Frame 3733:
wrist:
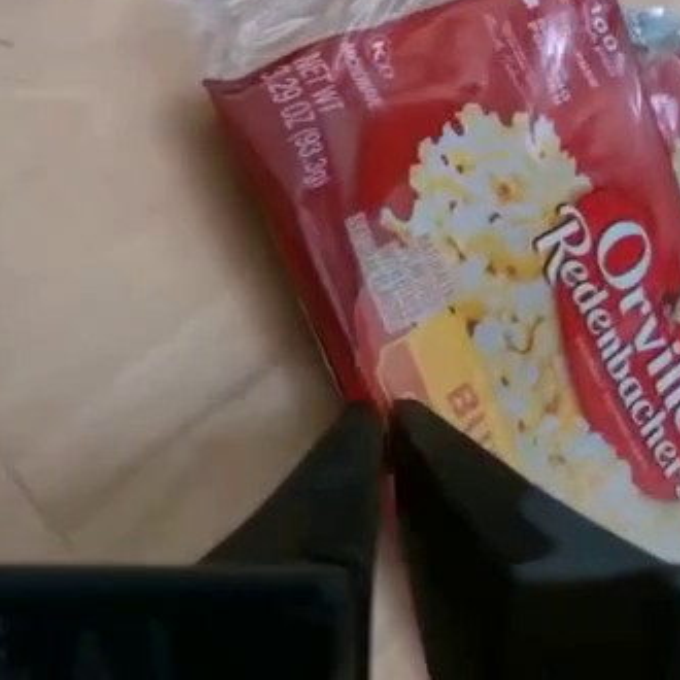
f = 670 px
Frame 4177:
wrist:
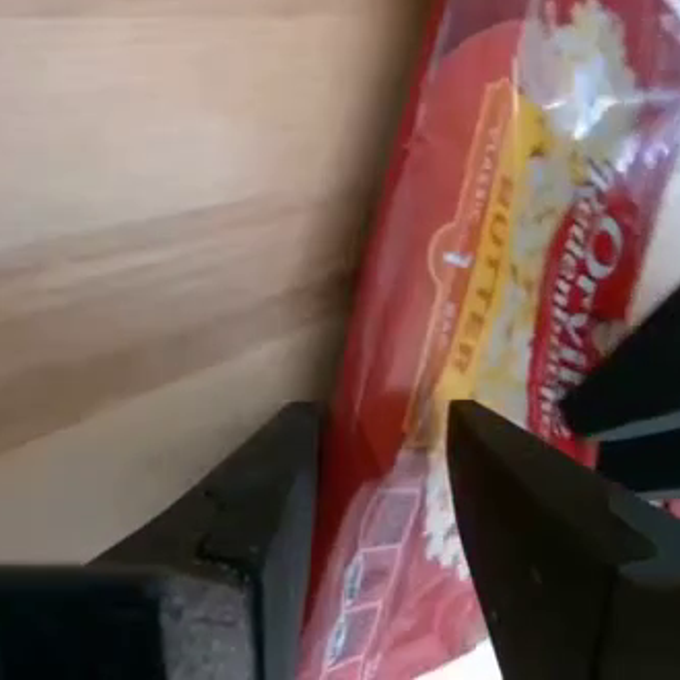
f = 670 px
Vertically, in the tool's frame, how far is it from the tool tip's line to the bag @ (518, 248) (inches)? Moving 1.0 inches up aligns it.
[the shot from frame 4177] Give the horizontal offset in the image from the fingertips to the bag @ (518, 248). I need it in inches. Just about 1.0 inches right.
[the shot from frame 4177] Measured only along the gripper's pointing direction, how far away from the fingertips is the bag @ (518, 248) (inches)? The bag @ (518, 248) is 0.8 inches ahead.
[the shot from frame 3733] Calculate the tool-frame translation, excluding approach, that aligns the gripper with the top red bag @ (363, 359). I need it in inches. 0.1 inches left and 0.5 inches up should do it.
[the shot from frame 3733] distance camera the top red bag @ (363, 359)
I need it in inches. Maybe 4.0 inches.
